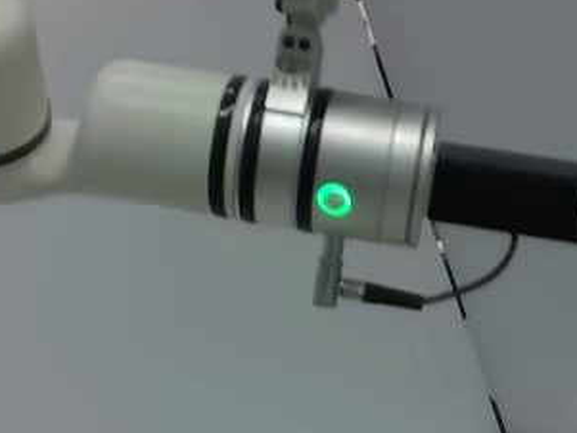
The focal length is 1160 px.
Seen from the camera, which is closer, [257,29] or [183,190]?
[183,190]

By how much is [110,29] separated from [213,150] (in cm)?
48.9

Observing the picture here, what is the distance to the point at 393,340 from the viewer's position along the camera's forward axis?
96.9 cm

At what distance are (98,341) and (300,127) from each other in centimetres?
48.1

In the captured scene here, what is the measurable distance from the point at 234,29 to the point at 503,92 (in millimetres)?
229

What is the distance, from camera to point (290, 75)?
1.505 ft

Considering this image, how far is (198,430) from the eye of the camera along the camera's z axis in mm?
902

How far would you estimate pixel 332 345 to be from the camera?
94.9 cm

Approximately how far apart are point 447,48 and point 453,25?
2.2cm

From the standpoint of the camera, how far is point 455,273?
39.02 inches

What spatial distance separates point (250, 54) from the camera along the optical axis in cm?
94.9

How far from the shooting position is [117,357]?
2.908 feet

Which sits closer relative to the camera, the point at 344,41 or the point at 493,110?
the point at 493,110

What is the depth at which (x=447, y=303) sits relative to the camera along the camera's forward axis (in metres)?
0.992

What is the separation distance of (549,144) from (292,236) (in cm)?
23.0

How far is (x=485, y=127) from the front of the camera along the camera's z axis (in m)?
0.881

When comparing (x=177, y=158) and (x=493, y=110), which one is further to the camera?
(x=493, y=110)

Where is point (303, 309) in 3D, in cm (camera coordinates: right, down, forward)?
(1.3, 7.6, 94.3)

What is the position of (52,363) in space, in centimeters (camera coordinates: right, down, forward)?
(-17.8, 11.1, 87.0)

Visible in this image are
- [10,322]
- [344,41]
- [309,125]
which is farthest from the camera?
[344,41]

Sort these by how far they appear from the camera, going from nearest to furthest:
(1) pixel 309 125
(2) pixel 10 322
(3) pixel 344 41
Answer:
(1) pixel 309 125 → (2) pixel 10 322 → (3) pixel 344 41

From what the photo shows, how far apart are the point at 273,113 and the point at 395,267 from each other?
54.7 cm

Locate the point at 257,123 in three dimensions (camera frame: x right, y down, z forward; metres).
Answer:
(-0.012, -0.035, 0.446)
